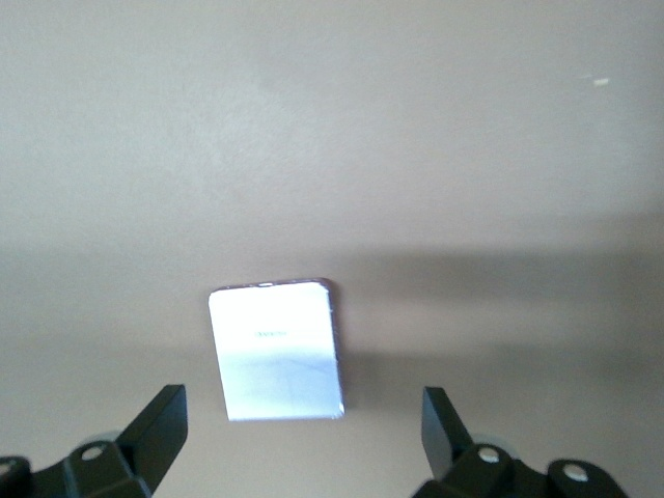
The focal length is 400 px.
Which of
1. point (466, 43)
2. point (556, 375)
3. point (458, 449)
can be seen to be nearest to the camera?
point (458, 449)

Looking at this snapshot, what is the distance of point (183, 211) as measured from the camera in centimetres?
25.6

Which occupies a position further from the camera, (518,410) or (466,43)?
(518,410)

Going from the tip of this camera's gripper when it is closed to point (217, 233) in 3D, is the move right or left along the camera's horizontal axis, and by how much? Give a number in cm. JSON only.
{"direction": "left", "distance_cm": 6.4}

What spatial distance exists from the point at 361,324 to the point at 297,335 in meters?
0.042

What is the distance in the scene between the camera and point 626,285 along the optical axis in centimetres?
23.8

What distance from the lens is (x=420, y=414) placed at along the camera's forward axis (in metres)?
0.260

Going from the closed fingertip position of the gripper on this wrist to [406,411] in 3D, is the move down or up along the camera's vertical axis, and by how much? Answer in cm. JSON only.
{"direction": "down", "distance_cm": 4.5}

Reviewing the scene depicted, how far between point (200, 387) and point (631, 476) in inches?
11.19

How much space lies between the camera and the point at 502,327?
0.248 meters

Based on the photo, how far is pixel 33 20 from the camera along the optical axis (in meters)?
0.247

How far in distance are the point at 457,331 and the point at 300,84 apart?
0.586 feet

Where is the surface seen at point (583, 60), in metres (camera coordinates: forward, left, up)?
(0.224, -0.140, 0.107)

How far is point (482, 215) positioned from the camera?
24.0 cm

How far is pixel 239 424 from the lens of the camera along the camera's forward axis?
273mm

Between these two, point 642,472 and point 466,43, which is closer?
point 466,43

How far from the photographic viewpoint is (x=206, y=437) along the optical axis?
27.7 cm

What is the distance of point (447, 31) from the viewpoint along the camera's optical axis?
228 millimetres

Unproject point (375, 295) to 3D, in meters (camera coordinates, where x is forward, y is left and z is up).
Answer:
(0.253, -0.025, -0.028)

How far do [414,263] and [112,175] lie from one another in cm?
20.0

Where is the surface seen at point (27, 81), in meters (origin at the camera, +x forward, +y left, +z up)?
(0.253, 0.195, 0.107)

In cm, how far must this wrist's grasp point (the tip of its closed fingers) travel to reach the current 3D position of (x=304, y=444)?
12.9

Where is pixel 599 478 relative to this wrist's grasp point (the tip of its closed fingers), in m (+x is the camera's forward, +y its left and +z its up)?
(-0.070, -0.073, 0.006)

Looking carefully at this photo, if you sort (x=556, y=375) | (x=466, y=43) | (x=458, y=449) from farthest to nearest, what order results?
(x=556, y=375) > (x=466, y=43) > (x=458, y=449)

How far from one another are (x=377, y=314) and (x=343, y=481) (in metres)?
0.120

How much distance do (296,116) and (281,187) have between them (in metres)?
0.043

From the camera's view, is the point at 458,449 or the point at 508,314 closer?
the point at 458,449
